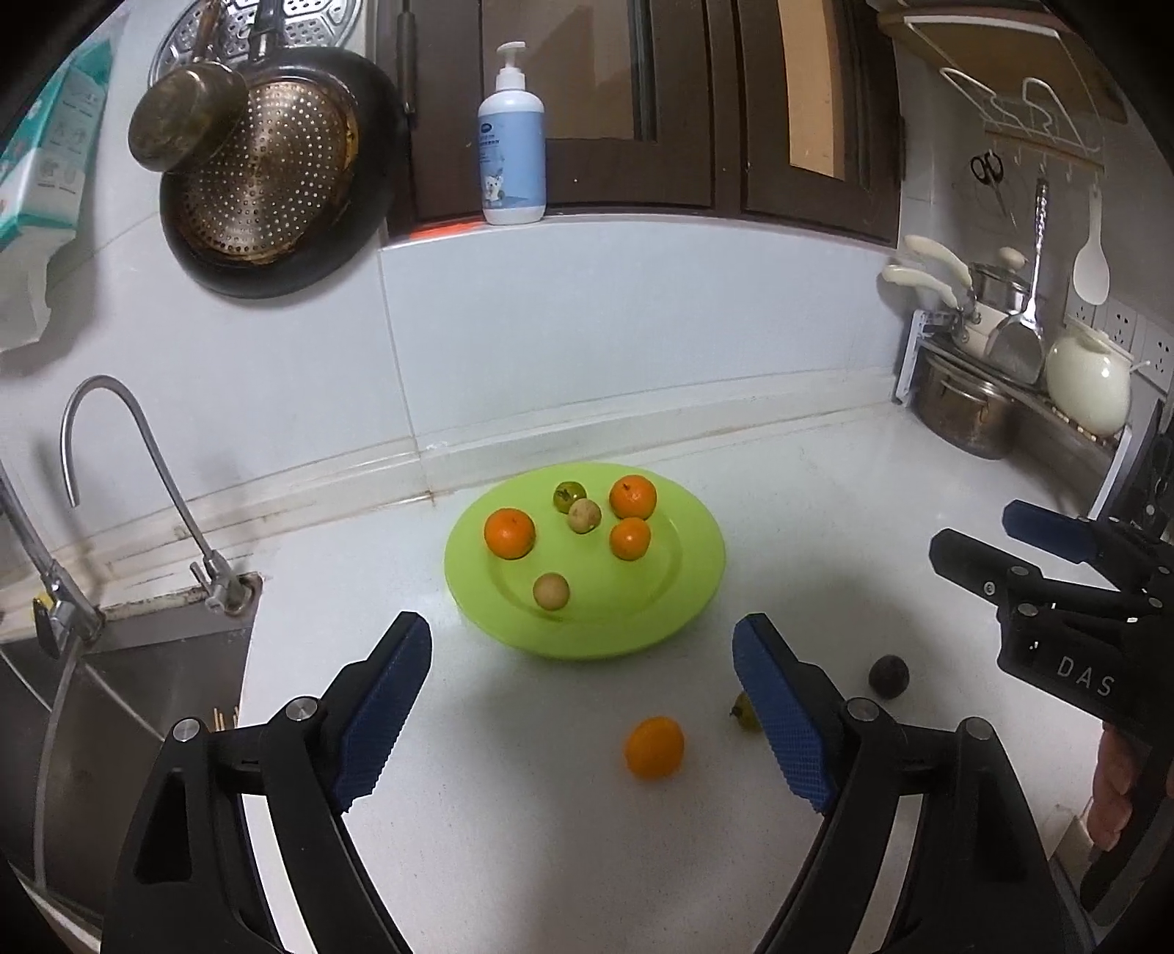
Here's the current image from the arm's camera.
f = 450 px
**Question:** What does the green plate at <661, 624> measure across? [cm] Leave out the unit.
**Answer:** 21.6

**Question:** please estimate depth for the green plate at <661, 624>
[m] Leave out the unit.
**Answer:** 0.287

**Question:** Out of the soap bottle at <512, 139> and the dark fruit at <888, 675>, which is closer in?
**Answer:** dark fruit

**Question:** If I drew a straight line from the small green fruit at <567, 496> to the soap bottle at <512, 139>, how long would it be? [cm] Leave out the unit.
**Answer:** 32.1

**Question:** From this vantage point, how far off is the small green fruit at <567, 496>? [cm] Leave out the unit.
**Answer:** 38.9

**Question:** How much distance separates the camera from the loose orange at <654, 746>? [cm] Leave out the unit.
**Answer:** 20.7

